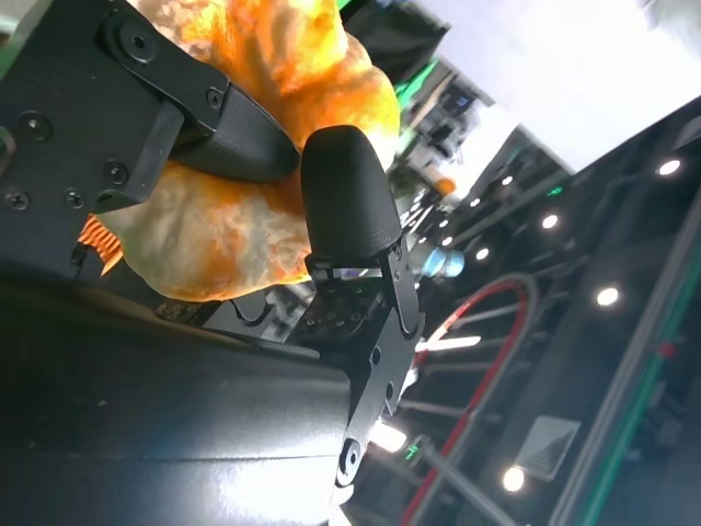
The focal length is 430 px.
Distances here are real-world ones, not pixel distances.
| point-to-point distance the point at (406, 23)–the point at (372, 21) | 11 centimeters. |
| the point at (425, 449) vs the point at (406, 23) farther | The point at (406, 23). |
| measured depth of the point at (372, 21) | 134 centimeters. |
